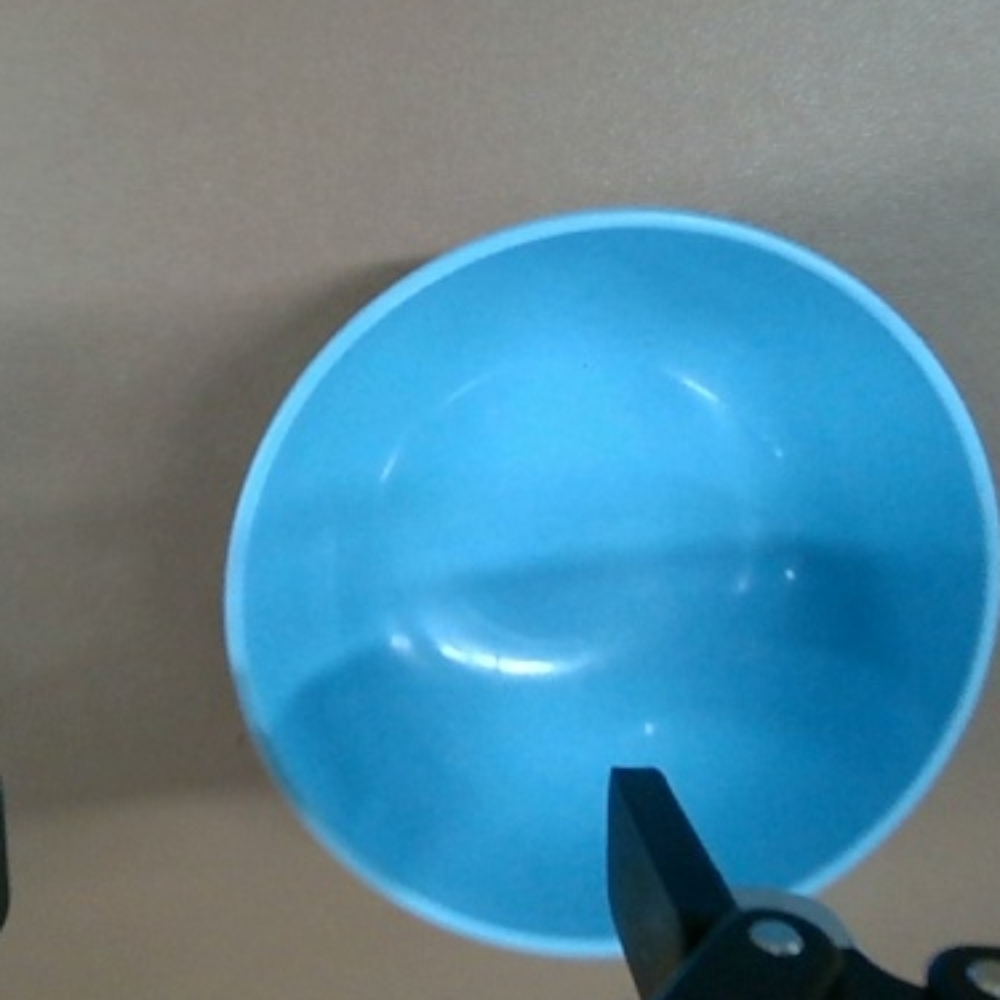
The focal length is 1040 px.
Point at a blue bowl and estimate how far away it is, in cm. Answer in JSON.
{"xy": [625, 492], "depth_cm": 22.2}
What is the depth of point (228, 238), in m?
0.220
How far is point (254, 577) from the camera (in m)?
0.180
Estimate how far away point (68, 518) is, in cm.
22.9
